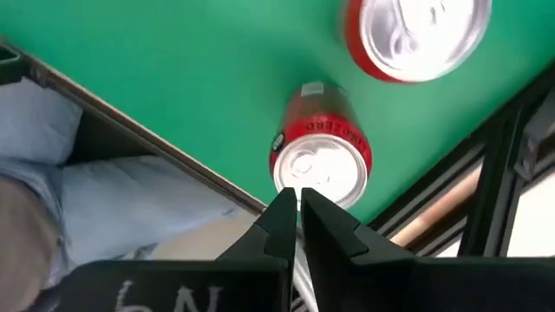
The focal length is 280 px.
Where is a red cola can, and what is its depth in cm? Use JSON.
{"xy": [321, 154], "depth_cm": 16.4}
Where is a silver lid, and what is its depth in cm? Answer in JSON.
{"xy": [421, 34], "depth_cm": 12.7}
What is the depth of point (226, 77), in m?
0.273
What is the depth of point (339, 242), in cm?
6.5
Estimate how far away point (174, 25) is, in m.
0.258
